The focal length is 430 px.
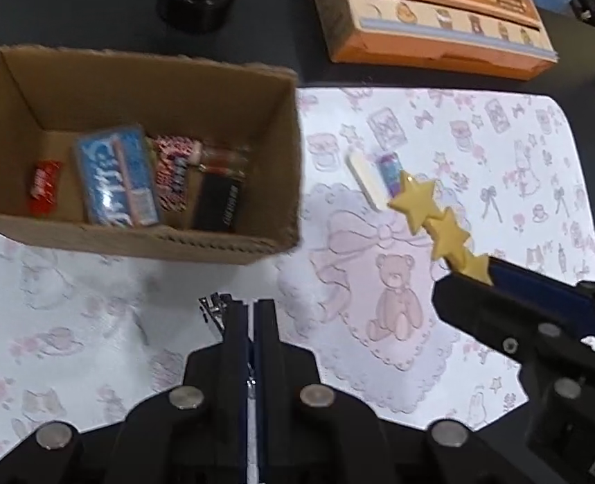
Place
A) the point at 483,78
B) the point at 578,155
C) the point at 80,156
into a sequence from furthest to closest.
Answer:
the point at 578,155 > the point at 483,78 > the point at 80,156

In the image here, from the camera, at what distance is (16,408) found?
0.282 metres

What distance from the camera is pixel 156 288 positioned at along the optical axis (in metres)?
0.336

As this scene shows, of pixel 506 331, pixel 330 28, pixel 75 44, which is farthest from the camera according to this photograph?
pixel 330 28

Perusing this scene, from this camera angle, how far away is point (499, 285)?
5.99 inches

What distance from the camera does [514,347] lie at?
0.113m

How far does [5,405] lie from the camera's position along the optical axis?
0.913 feet

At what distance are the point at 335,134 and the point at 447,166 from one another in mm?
141

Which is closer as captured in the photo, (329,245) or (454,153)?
(329,245)

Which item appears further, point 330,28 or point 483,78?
point 483,78

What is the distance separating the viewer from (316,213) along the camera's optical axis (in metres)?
0.392

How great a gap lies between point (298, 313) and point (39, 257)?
229 mm

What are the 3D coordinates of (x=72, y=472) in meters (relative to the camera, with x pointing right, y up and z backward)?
(-0.039, -0.043, -0.061)

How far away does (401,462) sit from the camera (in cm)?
7.2

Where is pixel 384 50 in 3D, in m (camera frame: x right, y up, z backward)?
(0.094, 0.196, -0.405)

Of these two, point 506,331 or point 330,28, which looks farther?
point 330,28

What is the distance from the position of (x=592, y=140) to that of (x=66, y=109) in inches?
29.65

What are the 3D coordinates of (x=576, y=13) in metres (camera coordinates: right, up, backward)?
(1.794, 1.331, -1.940)

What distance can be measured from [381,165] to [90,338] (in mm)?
317

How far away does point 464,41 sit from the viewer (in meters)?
0.409

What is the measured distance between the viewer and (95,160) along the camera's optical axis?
0.281m

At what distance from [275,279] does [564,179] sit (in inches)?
18.13

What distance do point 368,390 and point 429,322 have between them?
9.5 centimetres
